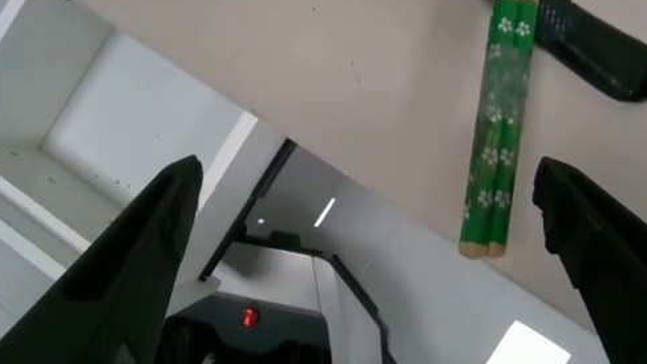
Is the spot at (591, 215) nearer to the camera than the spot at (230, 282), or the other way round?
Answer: the spot at (591, 215)
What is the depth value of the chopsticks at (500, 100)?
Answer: 12.5 centimetres
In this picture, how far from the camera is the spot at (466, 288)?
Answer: 90.1 centimetres
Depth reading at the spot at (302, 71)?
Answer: 16.6 centimetres
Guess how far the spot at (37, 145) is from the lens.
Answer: 63.1 centimetres
